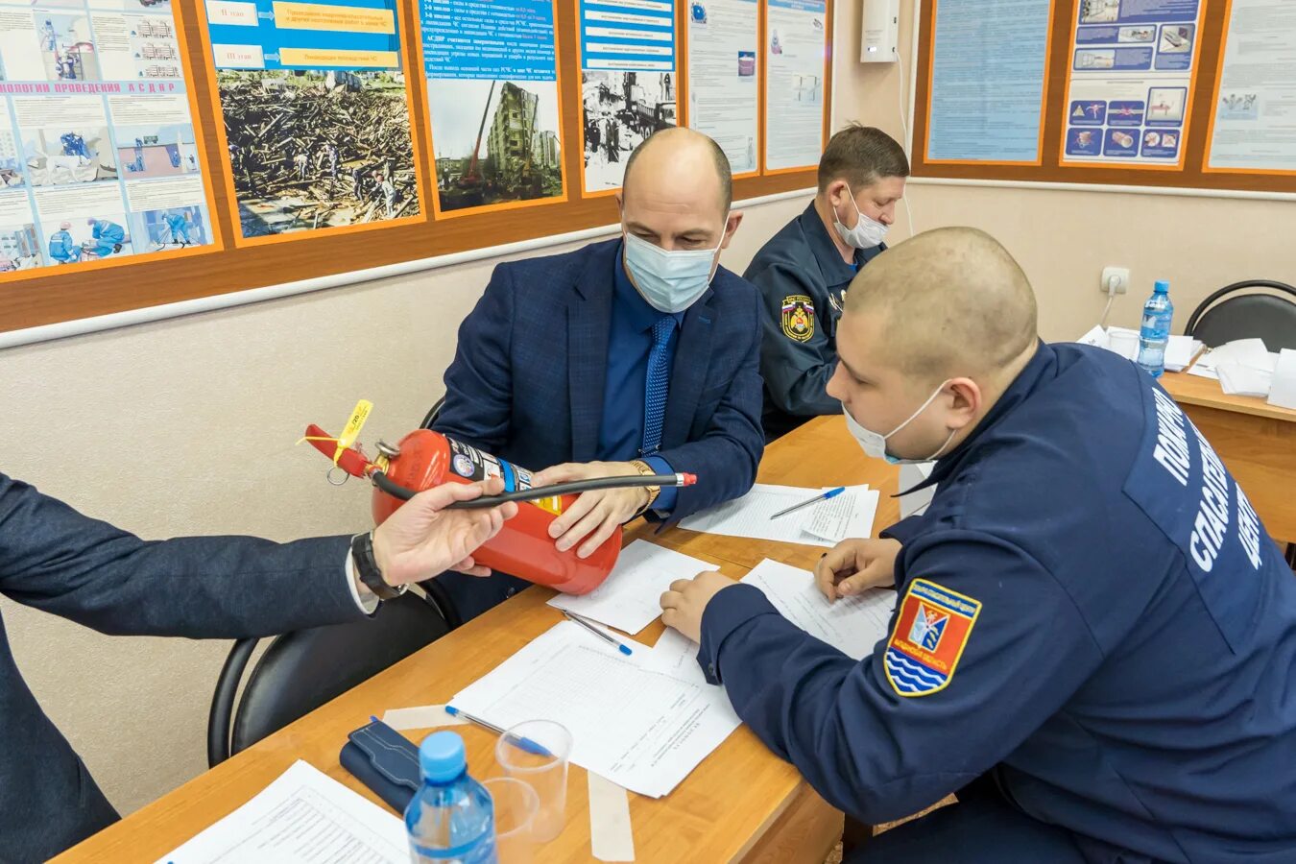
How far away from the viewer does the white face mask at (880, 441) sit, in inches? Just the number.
49.5
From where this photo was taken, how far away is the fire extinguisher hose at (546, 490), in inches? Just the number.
46.9
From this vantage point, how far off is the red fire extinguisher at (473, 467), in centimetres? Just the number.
117.1
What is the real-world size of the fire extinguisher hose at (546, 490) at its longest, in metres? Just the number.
0.360
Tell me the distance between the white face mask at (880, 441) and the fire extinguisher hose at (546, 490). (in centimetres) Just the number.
39.1
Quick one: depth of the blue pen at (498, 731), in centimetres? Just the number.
110.9
